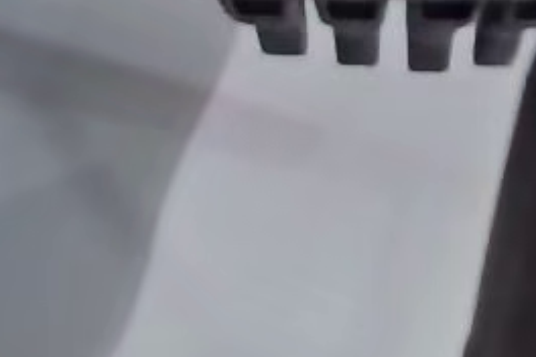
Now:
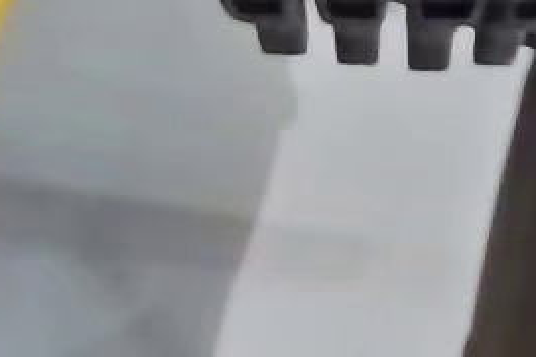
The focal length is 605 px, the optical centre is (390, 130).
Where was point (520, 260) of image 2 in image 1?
on the gripper
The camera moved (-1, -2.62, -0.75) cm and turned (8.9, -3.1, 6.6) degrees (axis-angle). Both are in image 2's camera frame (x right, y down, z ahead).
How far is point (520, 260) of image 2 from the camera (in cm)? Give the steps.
Same point in image 1: it moves with the camera, so can't triangulate
Depth ≈ 6.1 cm
